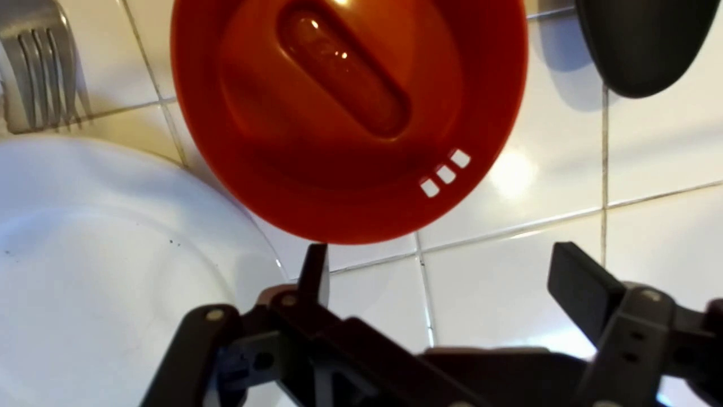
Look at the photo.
is the red cup at pixel (347, 127) further away than 43 centimeters from cam
True or false?

false

Measure the straight-line distance from the red cup at pixel (347, 127) to pixel (429, 227). Reply in plain English.

The Euclidean distance from the red cup at pixel (347, 127) to pixel (429, 227) measures 7.5 centimeters.

Can you measure pixel (136, 105) to pixel (451, 170)? Reply in plain English.

A straight line from pixel (136, 105) to pixel (451, 170) would be 15.7 centimeters long.

Taking 8 centimeters as the threshold, is pixel (224, 21) beyond it from the camera? True or false?

true

Give the 3D distance separating pixel (82, 309) and pixel (224, 21). Reply in plain English.

From pixel (82, 309) to pixel (224, 21) it is 17.1 centimeters.

For this image, determine the depth of pixel (335, 256). Reply in plain English.

In camera coordinates, pixel (335, 256) has a depth of 23.8 centimeters.

